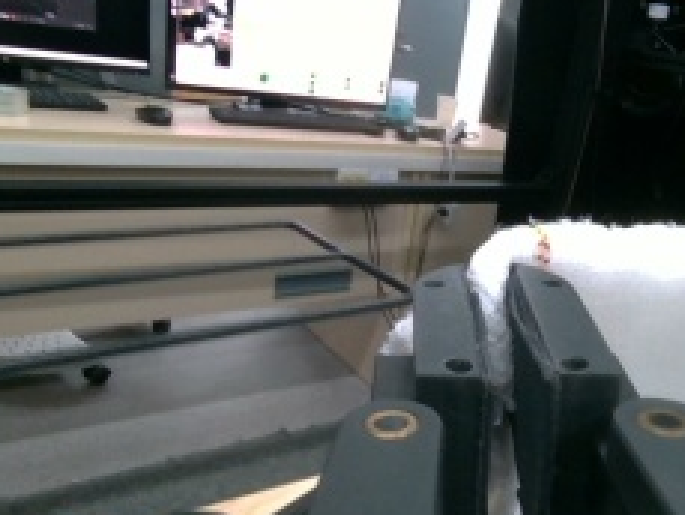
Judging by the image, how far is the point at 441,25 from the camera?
16.213 ft

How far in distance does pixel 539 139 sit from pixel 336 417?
904mm

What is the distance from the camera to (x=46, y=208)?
995 millimetres

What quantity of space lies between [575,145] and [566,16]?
0.910 feet

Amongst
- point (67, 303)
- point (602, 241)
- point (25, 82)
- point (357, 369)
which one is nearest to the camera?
point (602, 241)

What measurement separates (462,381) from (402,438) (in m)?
0.01

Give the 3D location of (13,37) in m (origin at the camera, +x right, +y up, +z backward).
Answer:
(-0.716, 0.482, -1.539)

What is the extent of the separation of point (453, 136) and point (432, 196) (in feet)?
1.66

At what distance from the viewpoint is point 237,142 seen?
1430 millimetres

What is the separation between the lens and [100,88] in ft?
5.58

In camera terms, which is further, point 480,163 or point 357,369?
point 357,369

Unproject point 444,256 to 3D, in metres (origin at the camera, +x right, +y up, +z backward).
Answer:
(0.287, 0.003, -1.794)

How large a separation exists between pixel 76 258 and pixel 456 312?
1.40m

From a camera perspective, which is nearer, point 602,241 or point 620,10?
point 602,241

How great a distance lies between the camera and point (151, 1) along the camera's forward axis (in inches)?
64.28

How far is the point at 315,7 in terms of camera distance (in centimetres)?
175.2

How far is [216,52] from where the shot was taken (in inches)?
67.43

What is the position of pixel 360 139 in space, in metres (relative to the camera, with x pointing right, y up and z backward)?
(0.049, 0.290, -1.621)

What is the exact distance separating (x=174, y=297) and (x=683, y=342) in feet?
4.76

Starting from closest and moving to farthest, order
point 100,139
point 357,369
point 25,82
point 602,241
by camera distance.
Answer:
point 602,241 → point 100,139 → point 25,82 → point 357,369

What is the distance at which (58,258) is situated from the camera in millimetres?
1368

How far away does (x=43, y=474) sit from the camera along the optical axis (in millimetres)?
1471

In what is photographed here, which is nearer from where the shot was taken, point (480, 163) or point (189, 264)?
point (189, 264)
